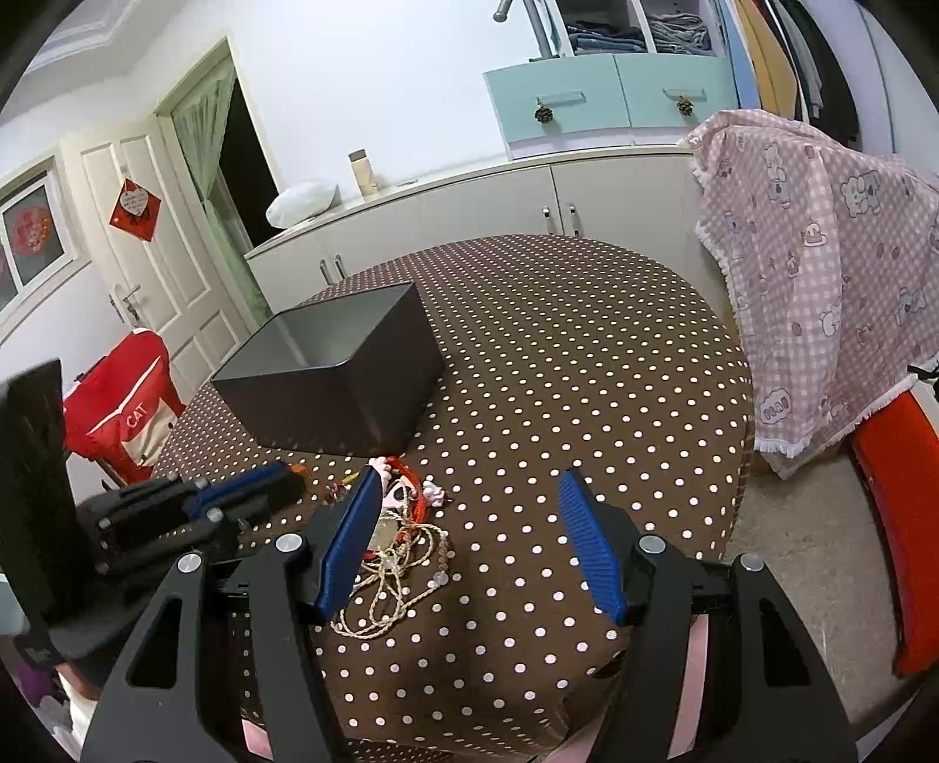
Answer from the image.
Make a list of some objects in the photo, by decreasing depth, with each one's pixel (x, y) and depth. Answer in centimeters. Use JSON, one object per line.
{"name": "white plastic bag", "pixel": [300, 202], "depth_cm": 124.9}
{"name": "beige bottle", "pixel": [361, 165], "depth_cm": 118.5}
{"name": "white cabinet", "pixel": [290, 272], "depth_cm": 116.8}
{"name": "white cabinet", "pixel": [364, 239], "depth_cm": 104.3}
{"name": "white cabinet", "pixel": [520, 201], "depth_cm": 88.2}
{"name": "white cabinet", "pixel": [649, 206], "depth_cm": 80.0}
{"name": "black storage box", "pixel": [355, 374], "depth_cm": 16.9}

